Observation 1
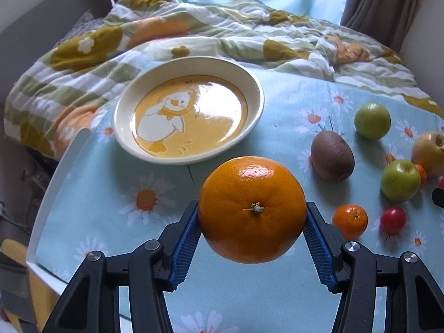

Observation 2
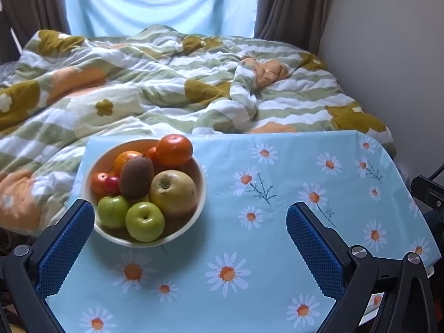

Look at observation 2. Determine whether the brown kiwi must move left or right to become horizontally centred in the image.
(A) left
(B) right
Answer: (B)
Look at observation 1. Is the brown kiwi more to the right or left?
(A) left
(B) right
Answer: (B)
